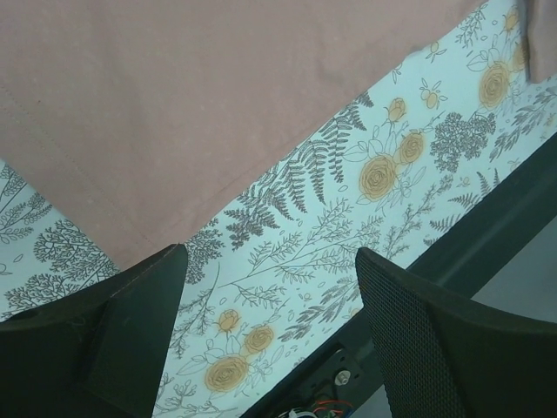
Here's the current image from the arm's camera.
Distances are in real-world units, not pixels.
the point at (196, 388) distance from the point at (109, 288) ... 235 millimetres.
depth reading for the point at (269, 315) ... 295 millimetres.
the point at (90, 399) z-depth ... 74 millimetres.
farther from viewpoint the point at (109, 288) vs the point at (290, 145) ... The point at (290, 145).
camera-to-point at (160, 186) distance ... 220 millimetres.
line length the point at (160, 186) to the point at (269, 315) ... 147 millimetres.
